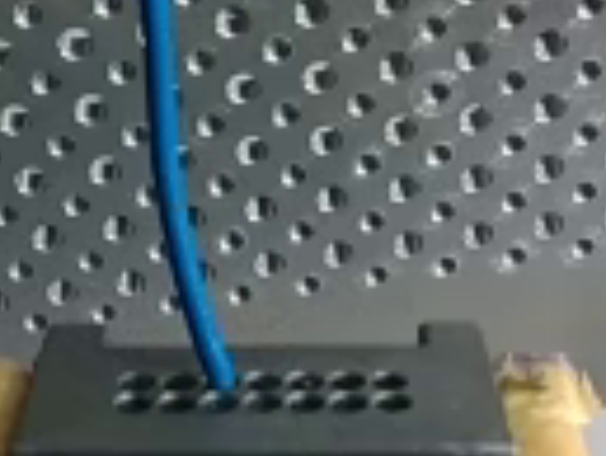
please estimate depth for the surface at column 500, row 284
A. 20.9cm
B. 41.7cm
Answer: B
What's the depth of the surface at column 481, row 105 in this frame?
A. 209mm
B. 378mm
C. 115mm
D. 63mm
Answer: B
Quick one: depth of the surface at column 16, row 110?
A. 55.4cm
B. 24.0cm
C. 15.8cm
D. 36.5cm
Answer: D
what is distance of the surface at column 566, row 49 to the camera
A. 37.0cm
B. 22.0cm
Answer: A
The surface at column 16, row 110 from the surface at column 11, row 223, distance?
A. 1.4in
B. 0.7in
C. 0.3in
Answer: A
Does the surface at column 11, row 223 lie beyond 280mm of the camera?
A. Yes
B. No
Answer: A
